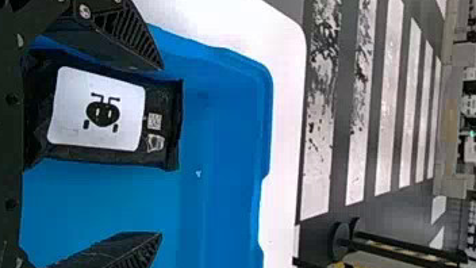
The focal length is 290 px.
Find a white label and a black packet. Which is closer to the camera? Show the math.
White label: at (99, 102), depth: about 22.1 cm
Black packet: at (157, 153), depth: about 27.2 cm
Comparison: 22.1 < 27.2
Answer: white label
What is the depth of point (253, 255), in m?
0.324
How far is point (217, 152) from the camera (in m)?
0.340
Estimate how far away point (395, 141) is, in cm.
356.3
